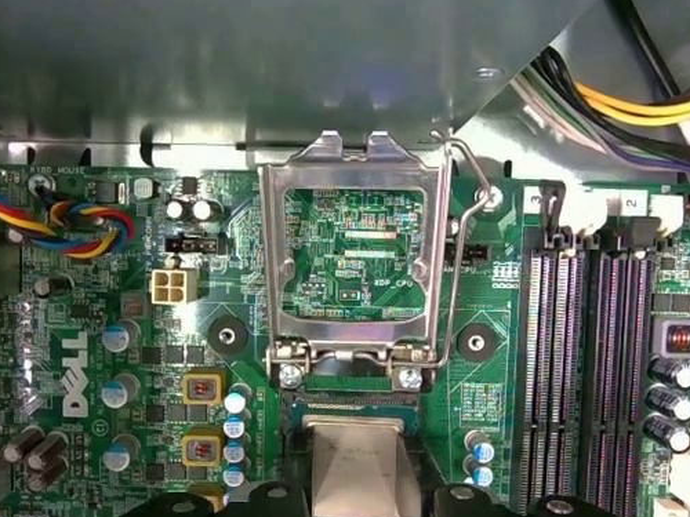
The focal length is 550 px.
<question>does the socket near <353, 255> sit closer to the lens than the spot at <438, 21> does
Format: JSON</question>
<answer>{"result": false}</answer>
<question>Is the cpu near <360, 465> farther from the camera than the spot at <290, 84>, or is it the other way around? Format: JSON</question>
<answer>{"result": "cpu near <360, 465>"}</answer>
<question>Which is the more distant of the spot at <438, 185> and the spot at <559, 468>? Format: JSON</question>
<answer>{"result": "spot at <559, 468>"}</answer>
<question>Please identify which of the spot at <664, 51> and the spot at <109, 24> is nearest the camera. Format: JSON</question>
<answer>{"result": "spot at <109, 24>"}</answer>
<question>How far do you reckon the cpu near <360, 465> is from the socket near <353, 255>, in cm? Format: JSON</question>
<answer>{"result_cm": 6.2}</answer>
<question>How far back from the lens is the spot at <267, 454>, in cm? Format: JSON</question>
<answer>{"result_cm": 16.3}</answer>
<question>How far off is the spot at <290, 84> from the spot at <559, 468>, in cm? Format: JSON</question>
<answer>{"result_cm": 13.5}</answer>
